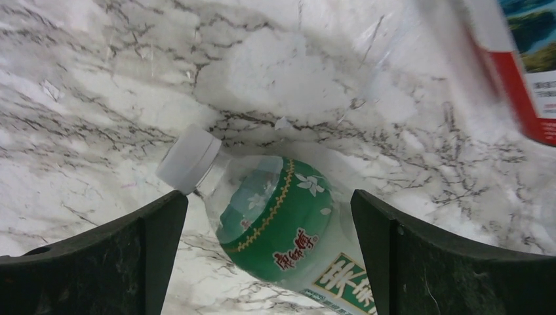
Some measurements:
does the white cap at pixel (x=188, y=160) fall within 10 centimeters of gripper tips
yes
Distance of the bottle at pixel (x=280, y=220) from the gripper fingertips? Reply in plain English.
It's 3.2 centimeters.
